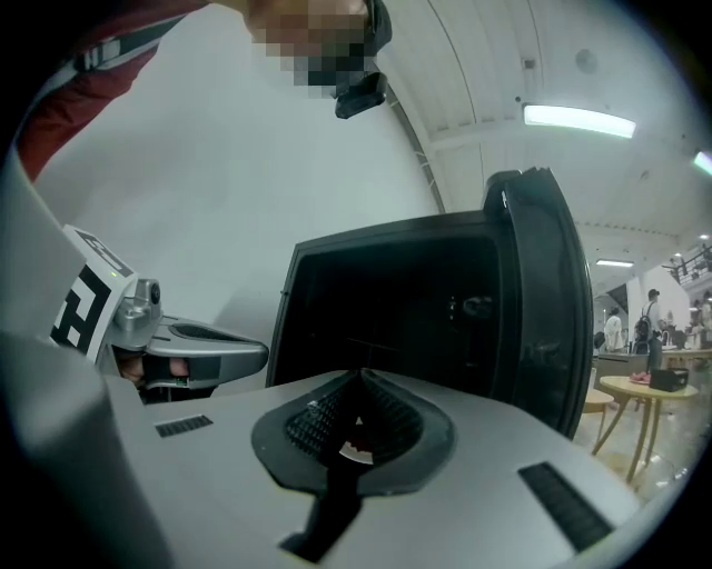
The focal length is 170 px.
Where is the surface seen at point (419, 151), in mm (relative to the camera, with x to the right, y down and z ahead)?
(850, -1776, 1846)

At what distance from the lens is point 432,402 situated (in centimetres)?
6.4

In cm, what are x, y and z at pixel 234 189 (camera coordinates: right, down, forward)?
(-36.5, -28.0, 39.6)

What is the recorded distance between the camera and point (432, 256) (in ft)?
0.765

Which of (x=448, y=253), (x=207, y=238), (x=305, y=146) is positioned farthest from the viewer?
(x=305, y=146)

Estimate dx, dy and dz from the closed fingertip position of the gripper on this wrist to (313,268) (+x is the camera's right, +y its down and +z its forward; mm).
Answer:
(-89, -85, 254)

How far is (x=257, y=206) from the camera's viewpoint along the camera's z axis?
46.1cm

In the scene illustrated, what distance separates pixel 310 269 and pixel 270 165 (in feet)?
1.514

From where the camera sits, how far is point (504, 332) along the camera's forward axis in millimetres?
129

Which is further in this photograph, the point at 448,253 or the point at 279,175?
the point at 279,175

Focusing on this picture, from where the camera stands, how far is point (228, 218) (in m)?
0.390

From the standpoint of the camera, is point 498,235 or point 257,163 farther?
point 257,163

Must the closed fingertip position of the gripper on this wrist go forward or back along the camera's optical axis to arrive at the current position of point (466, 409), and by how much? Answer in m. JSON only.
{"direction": "back", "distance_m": 0.052}

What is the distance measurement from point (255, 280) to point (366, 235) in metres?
0.375

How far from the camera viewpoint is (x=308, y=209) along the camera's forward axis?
0.632 m

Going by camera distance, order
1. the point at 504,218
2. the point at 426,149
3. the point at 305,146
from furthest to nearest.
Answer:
the point at 426,149, the point at 305,146, the point at 504,218

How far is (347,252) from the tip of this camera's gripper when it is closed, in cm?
20.9

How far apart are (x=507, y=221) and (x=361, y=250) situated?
20.4 centimetres

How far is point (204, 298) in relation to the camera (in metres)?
0.333

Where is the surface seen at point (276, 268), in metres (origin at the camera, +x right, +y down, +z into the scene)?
(-0.258, -0.047, 0.507)

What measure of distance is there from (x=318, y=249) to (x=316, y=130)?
79.1cm

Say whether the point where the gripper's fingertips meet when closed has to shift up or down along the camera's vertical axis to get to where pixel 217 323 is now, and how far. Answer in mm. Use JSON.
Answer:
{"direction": "down", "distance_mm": 52}

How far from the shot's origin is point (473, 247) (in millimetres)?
182

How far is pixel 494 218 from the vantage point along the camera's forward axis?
0.152 metres

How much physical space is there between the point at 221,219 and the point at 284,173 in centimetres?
30.0

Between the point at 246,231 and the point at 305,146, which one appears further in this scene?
the point at 305,146

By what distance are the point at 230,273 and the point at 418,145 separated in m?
2.530
